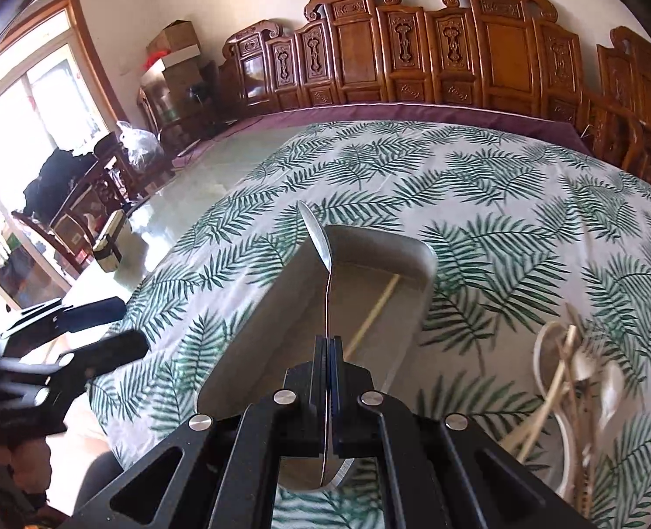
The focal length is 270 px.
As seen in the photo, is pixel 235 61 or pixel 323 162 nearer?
pixel 323 162

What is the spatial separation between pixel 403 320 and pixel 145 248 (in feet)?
1.684

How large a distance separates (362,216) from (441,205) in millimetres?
105

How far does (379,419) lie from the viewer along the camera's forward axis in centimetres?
7.0

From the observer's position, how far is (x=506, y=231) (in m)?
0.262

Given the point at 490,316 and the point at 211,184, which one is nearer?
the point at 490,316

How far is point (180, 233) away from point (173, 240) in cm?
2.0

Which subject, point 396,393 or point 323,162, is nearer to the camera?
point 396,393

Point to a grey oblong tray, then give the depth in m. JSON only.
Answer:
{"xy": [259, 316], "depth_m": 0.214}

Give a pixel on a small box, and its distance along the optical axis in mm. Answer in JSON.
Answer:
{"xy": [109, 246], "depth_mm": 438}

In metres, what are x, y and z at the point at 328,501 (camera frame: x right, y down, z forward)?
(0.002, 0.171, 0.138)

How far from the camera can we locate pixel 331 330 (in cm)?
23.9

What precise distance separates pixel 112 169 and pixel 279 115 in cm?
102.5

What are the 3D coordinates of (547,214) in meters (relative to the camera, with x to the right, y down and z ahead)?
(0.293, -0.071, 0.262)

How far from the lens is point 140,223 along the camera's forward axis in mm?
575

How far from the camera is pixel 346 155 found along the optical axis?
47.7cm

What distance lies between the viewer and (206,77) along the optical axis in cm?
148.5

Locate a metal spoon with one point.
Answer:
(318, 241)

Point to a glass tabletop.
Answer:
(198,180)

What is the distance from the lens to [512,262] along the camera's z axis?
0.232 meters

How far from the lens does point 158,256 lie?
0.425 meters
